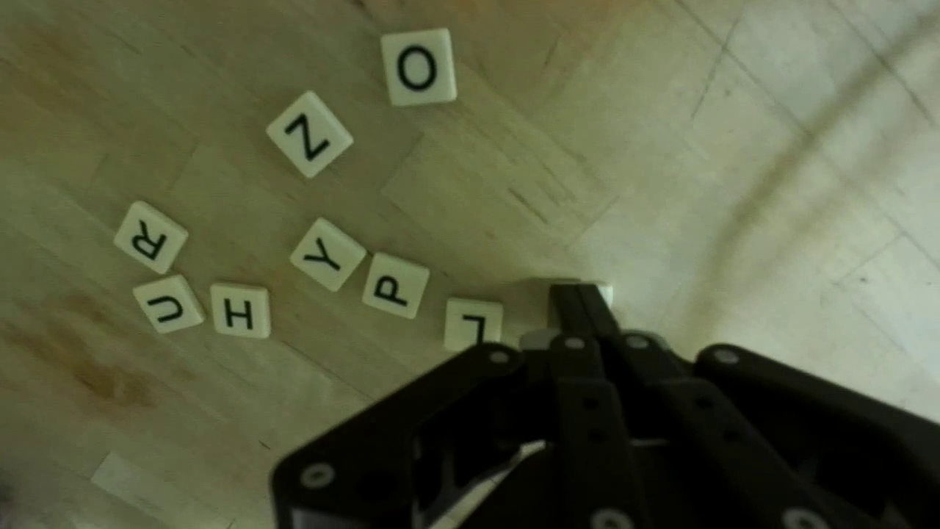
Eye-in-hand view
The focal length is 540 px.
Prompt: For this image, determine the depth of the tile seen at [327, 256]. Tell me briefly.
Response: Approximately 172 millimetres.

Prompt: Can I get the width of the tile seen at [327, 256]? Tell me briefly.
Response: About 19 millimetres across.

